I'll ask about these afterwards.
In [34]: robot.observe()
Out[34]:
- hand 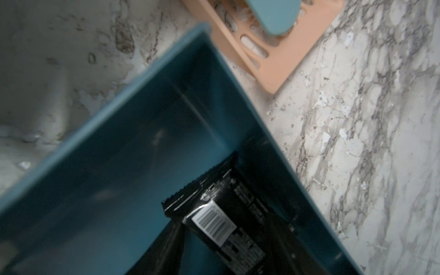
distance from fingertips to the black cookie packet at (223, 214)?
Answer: 0.4 inches
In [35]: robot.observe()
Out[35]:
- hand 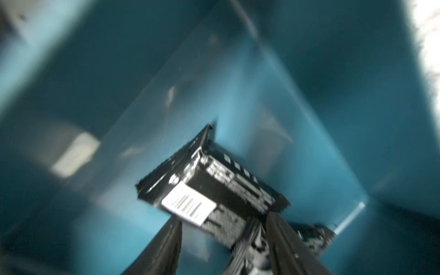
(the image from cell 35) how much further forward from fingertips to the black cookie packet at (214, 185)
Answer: 0.3 inches
